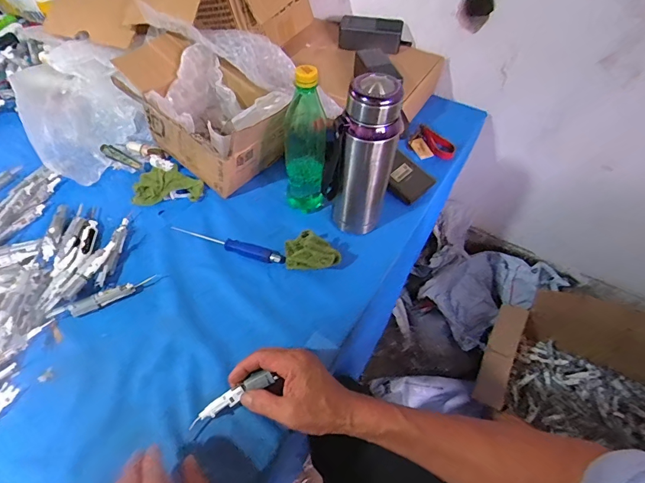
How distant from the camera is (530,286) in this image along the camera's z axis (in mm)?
1053

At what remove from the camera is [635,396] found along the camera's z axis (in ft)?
3.35

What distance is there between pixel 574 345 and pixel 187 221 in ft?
3.31

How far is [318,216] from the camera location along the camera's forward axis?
65.4cm

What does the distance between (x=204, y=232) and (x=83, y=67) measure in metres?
0.43

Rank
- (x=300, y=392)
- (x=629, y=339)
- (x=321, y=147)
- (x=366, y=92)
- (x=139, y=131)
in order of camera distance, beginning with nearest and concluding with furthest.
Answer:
1. (x=300, y=392)
2. (x=366, y=92)
3. (x=321, y=147)
4. (x=139, y=131)
5. (x=629, y=339)

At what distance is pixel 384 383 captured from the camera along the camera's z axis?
3.563 ft

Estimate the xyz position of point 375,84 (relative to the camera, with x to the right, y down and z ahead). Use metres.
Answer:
(0.062, -0.187, 0.477)

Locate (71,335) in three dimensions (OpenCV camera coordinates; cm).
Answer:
(-33.9, 12.6, 51.1)

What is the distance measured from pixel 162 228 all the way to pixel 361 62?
18.58 inches

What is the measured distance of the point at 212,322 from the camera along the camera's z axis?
531 mm

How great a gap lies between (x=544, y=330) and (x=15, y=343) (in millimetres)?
1141

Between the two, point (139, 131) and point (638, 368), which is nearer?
point (139, 131)

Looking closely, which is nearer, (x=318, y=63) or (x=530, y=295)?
(x=318, y=63)

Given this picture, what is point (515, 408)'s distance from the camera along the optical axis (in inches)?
40.40

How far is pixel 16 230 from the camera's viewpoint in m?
0.60

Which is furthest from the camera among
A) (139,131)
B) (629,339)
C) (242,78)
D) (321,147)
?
(629,339)

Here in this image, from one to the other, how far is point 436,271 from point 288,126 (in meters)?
0.69

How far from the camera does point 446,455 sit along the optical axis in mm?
403

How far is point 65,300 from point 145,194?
21.6cm

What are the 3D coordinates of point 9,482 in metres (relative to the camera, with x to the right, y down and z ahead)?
(-0.338, 0.259, 0.404)

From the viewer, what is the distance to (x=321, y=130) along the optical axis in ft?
1.84
